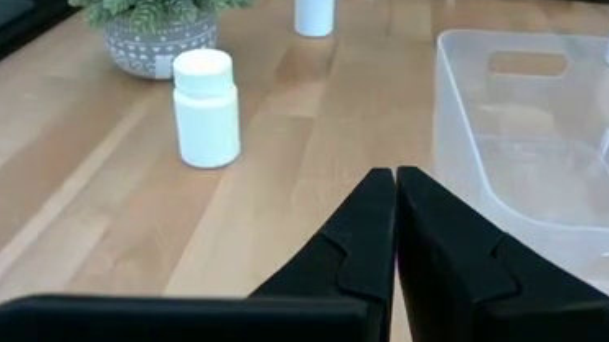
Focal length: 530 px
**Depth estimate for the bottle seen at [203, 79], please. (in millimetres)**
331 mm

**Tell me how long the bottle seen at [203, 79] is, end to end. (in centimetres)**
7.9 cm

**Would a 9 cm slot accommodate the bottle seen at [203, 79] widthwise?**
Yep

